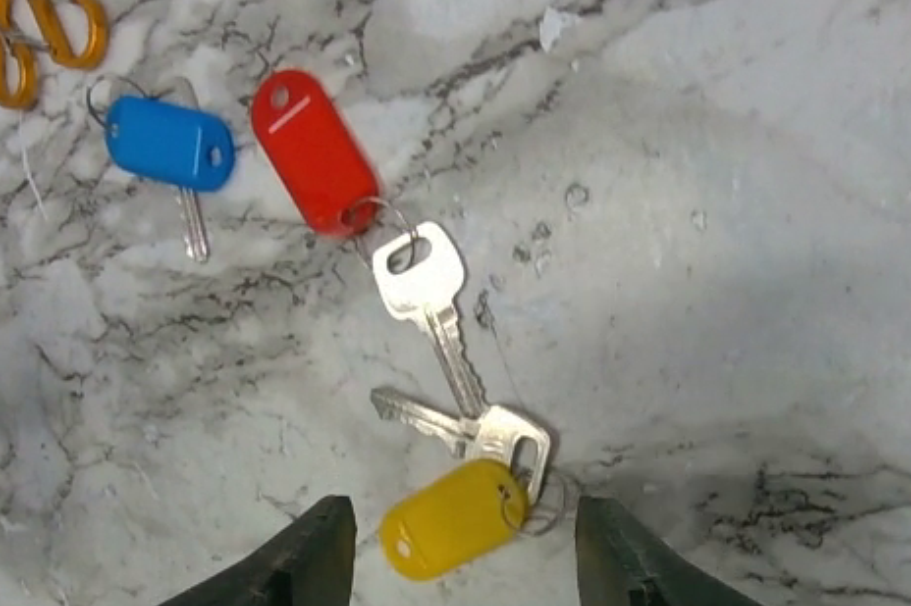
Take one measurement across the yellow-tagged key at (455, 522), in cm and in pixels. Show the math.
Physical size ≈ 2.2 cm
Endpoints: (432, 485), (476, 557)
Size in pixels = sqrt((476 - 432)^2 + (557 - 485)^2) = 84 px
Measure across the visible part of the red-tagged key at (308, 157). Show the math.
Physical size ≈ 2.3 cm
Endpoints: (278, 175), (349, 133)
Size in pixels = sqrt((349 - 278)^2 + (175 - 133)^2) = 82 px
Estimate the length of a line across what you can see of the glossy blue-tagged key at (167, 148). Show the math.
Physical size ≈ 2.2 cm
Endpoints: (159, 181), (178, 107)
Size in pixels = sqrt((178 - 159)^2 + (181 - 107)^2) = 76 px
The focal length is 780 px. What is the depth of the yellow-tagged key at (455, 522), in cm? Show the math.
Depth = focal length * physical size / size in pixels = 780 * 2.2 / 84 = 20.4 cm
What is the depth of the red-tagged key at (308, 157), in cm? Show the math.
Depth = focal length * physical size / size in pixels = 780 * 2.3 / 82 = 21.9 cm
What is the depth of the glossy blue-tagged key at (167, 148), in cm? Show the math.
Depth = focal length * physical size / size in pixels = 780 * 2.2 / 76 = 22.6 cm
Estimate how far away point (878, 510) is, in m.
0.157
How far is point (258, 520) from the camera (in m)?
0.239
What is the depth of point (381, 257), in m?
0.200
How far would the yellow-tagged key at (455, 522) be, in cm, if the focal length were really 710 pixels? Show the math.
Depth = focal length * physical size / size in pixels = 710 * 2.2 / 84 = 18.6 cm
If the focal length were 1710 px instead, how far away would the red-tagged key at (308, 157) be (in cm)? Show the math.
Depth = focal length * physical size / size in pixels = 1710 * 2.3 / 82 = 48.0 cm
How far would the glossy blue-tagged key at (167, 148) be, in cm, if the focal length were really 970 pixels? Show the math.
Depth = focal length * physical size / size in pixels = 970 * 2.2 / 76 = 28.1 cm
